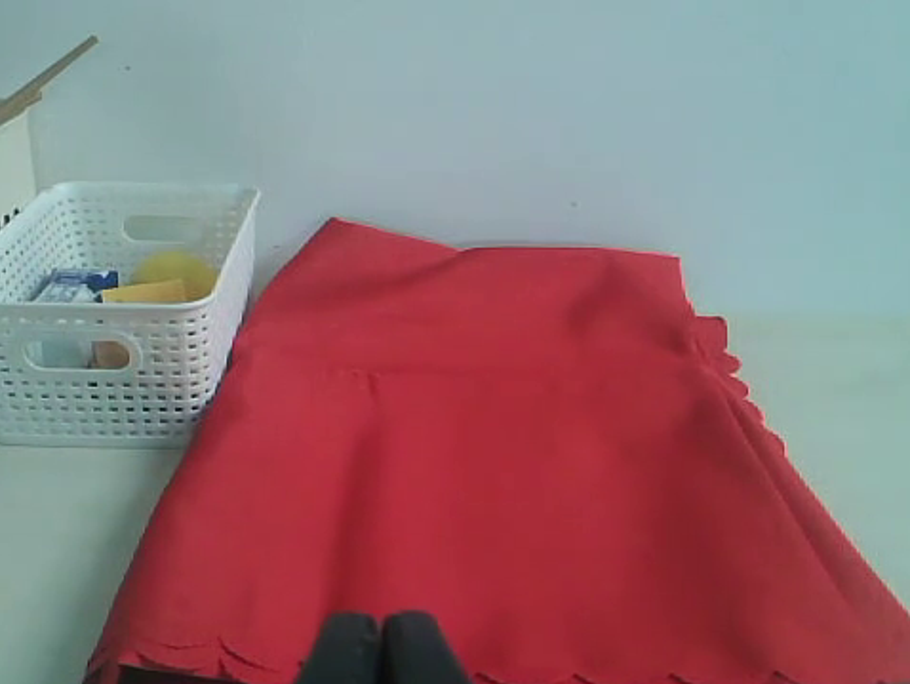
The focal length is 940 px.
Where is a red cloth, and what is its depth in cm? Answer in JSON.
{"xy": [511, 442], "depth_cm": 49.9}
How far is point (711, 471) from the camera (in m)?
0.46
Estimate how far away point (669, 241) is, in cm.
65.3
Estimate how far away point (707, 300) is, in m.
0.67
